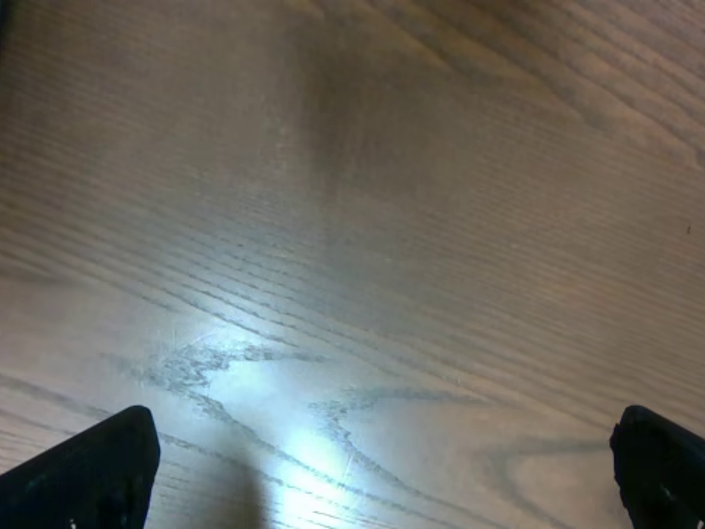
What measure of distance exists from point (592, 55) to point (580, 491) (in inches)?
11.10

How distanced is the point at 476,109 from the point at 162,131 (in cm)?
17.6

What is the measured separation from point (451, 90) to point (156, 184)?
173mm

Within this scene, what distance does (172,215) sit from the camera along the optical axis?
27.1 cm

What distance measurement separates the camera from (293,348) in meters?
0.286

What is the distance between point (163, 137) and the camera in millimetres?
264

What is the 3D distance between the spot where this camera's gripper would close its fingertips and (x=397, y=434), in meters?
0.218

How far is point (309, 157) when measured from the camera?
10.66 inches

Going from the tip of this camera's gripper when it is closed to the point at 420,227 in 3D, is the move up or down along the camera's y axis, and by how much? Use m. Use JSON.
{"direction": "up", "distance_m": 0.056}

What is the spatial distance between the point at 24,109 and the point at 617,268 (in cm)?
35.2

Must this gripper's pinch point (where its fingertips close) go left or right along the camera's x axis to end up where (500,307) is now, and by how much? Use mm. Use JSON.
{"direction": "right", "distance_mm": 87}

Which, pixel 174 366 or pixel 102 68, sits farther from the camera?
pixel 174 366

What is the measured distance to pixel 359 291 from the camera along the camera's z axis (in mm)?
284

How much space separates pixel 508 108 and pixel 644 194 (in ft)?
0.339

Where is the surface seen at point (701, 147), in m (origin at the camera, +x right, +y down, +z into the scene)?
(0.219, -0.073, 0.284)

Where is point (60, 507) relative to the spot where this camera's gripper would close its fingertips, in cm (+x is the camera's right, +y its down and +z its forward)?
(-4.7, 0.1, -2.5)

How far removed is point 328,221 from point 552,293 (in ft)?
0.482

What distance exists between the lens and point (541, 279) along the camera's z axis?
0.952 ft

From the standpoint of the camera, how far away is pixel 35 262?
27.0 centimetres

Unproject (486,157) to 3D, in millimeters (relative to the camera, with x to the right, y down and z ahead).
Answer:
(79, -63, 277)

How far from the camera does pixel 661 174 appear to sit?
28.5cm

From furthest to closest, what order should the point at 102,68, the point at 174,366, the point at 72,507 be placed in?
the point at 174,366
the point at 102,68
the point at 72,507

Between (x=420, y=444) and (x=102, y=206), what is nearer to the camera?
(x=102, y=206)

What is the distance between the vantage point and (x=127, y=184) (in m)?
0.267

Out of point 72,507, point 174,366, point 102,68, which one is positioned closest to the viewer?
point 72,507

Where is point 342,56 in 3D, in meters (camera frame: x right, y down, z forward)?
(-0.005, -0.115, 0.264)

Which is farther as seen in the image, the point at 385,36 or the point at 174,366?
the point at 174,366
